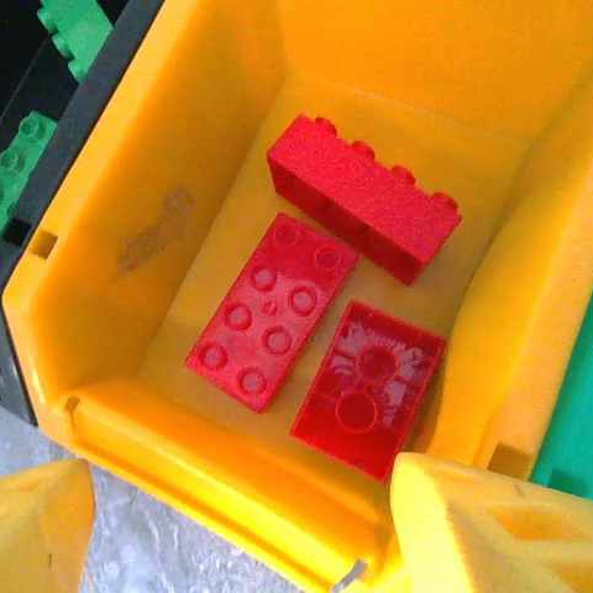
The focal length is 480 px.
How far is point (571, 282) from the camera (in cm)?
9.6
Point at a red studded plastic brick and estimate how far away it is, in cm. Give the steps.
Position in the image: (256, 334)
Endpoints: (222, 389), (320, 234)
Apparent span = √((320 - 222)² + (389 - 234)²) = 183 px
Physical span ≈ 6.2 cm
Depth = focal length × physical span / apparent span = 480 × 6.2 / 183 = 16.3 cm
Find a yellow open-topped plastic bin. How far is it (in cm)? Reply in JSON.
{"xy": [500, 99], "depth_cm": 15.8}
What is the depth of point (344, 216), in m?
0.160
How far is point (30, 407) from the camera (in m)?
0.149
